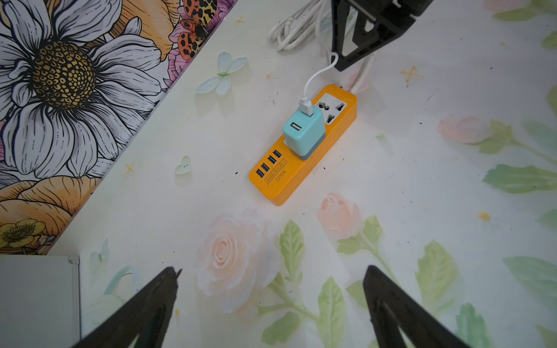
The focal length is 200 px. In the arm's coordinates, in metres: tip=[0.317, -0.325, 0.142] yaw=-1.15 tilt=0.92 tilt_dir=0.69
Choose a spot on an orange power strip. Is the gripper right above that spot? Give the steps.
Orange power strip: at (280, 184)
Spot straight below the gripper: (315, 267)
Offset right in the picture ≈ -0.030 m
Offset up in the picture ≈ 0.085 m
Picture right, in the arm's axes = (cos(yaw), sin(yaw)) = (cos(-1.15), sin(-1.15)) = (0.408, -0.913)
Picture up, in the arm's axes = (-sin(yaw), cos(yaw)) = (0.913, 0.408)
Move = offset right · picture right + offset up · picture up = -0.030 · (0.408, -0.913) + 0.085 · (0.913, 0.408) = (0.065, 0.062) m
Goal = tip + move = (0.317, -0.325) + (0.065, 0.062) = (0.382, -0.263) m
Length of the move = √(0.065² + 0.062²) = 0.090 m
Lined up (within 0.02 m)? 0.090 ≥ 0.02, so no
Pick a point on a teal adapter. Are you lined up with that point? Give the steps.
Teal adapter: at (303, 132)
Spot straight below the gripper: (315, 267)
Offset right in the picture ≈ 0.009 m, after correcting for the viewing angle (in raw pixels, the point is left of the landing spot)
Offset up in the picture ≈ 0.115 m
Picture right, in the arm's axes = (cos(yaw), sin(yaw)) = (cos(-1.15), sin(-1.15)) = (0.408, -0.913)
Picture up, in the arm's axes = (-sin(yaw), cos(yaw)) = (0.913, 0.408)
Move = offset right · picture right + offset up · picture up = 0.009 · (0.408, -0.913) + 0.115 · (0.913, 0.408) = (0.109, 0.039) m
Goal = tip + move = (0.317, -0.325) + (0.109, 0.039) = (0.426, -0.286) m
Length of the move = √(0.109² + 0.039²) = 0.116 m
Lined up (within 0.02 m)? 0.116 ≥ 0.02, so no
